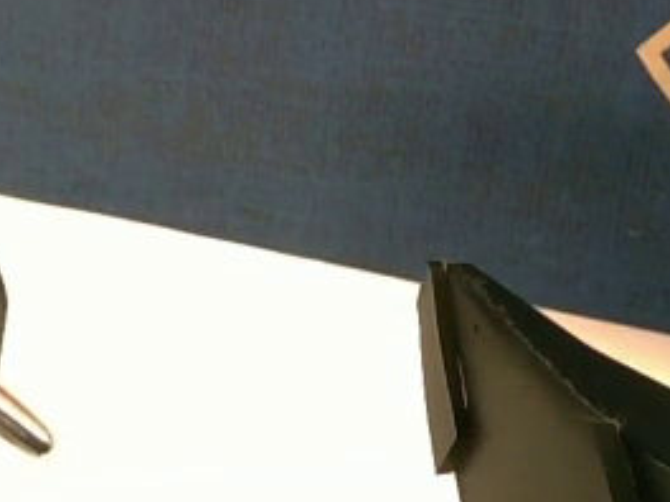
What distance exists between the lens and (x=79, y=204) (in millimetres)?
291

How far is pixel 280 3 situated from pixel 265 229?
0.209 ft

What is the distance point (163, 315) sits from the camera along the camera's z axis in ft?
0.99

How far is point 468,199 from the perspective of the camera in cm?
25.6

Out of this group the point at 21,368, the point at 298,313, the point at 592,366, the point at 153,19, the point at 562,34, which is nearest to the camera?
the point at 592,366

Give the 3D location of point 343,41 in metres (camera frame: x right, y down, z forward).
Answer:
(0.002, -0.053, 0.252)

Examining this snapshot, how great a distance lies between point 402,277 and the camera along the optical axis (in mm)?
270

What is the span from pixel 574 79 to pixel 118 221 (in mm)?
137

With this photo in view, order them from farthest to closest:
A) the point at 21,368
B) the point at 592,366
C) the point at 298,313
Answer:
the point at 21,368 > the point at 298,313 > the point at 592,366

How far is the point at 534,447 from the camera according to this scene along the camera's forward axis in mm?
103

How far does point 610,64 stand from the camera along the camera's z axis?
23.5 centimetres

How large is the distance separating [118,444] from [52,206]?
0.08m

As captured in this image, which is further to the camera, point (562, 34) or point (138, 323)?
point (138, 323)

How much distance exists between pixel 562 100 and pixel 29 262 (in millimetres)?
169

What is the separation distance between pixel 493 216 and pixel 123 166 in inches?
4.17

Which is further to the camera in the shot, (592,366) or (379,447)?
(379,447)

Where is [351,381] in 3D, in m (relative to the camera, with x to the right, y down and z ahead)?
(0.004, 0.037, 0.292)

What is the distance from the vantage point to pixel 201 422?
1.028 ft

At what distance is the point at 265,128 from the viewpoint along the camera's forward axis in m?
0.27

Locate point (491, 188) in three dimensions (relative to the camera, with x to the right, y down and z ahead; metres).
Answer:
(0.039, -0.016, 0.253)

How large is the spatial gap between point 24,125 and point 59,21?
3.5 cm

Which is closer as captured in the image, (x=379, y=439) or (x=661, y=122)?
(x=661, y=122)

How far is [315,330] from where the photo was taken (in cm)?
28.9
